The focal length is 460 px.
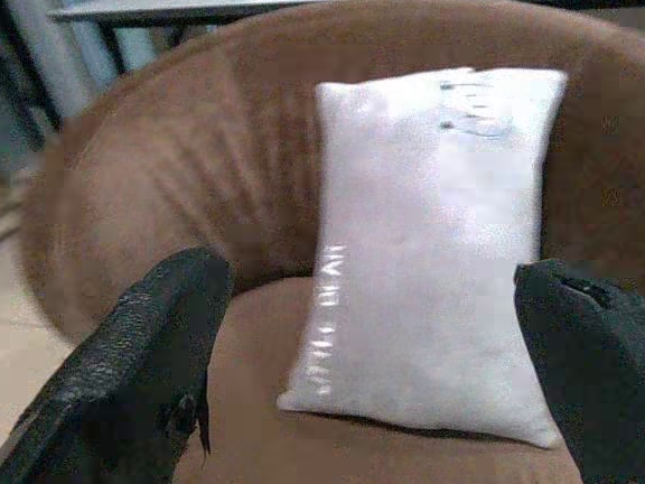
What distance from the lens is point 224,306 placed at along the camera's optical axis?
99 millimetres

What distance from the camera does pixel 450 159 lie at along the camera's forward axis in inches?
18.02

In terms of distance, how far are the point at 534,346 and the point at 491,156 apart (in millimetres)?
399

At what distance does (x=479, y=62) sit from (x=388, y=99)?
0.496 ft

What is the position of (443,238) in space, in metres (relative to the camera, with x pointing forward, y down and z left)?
(0.442, -0.003, -0.118)

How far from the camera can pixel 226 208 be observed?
24.70 inches

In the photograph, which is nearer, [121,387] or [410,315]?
[121,387]

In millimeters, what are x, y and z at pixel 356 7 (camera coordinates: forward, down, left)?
(615, -318, -46)

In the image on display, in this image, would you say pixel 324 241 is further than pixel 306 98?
No

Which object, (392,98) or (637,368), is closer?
(637,368)

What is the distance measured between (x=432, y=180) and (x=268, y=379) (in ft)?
0.966

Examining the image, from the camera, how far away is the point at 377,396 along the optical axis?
447 millimetres

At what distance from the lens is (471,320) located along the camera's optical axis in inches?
16.64

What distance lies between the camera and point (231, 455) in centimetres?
46.0

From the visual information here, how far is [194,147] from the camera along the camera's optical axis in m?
0.595

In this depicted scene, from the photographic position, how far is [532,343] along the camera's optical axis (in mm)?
93

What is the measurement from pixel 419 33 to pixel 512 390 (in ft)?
1.436

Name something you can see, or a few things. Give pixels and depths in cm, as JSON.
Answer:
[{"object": "pillow", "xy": [432, 243], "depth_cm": 44.3}]
